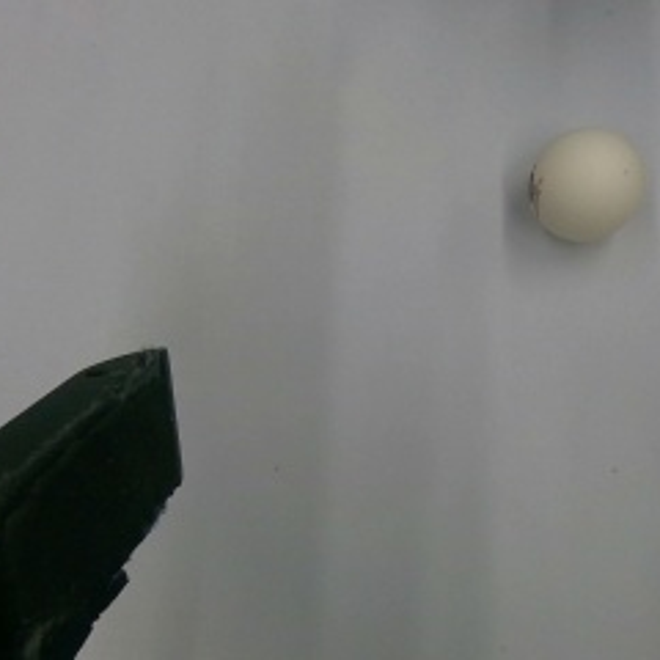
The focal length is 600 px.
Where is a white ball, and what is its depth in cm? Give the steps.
Location: (587, 185)
Opposite edges: (532, 185), (644, 185)
Apparent size = 644 - 532 = 112 px
True size: about 3.8 cm
Depth = focal length * true size / apparent size = 600 * 3.8 / 112 = 20.4 cm
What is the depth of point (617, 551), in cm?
21.3
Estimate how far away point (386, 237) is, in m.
0.250
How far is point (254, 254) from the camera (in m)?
0.258
